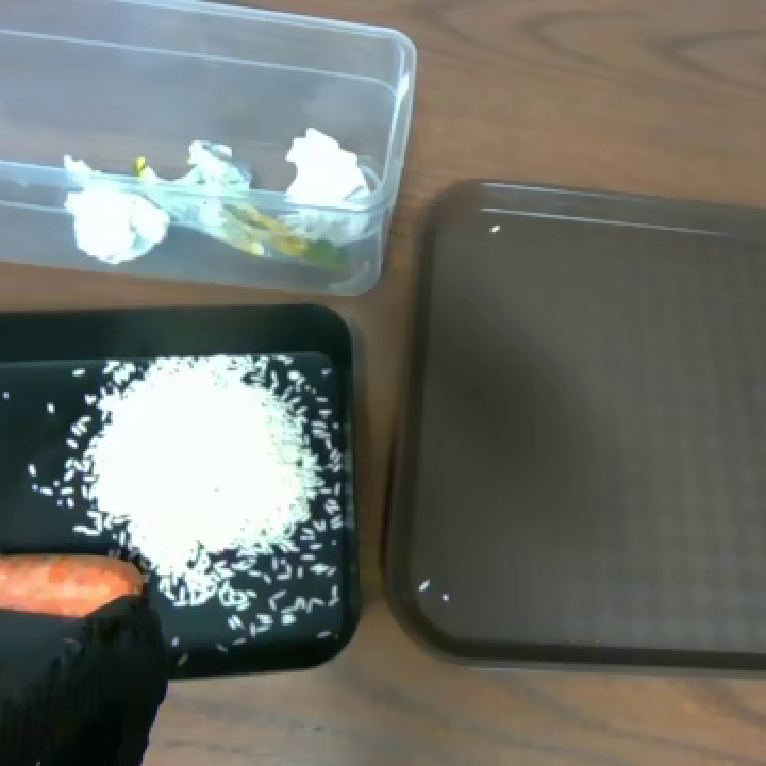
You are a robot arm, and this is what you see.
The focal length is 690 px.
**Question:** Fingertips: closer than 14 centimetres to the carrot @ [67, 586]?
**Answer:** no

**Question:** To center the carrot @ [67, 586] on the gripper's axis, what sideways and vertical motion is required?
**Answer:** left by 18.9 centimetres; down by 15.2 centimetres

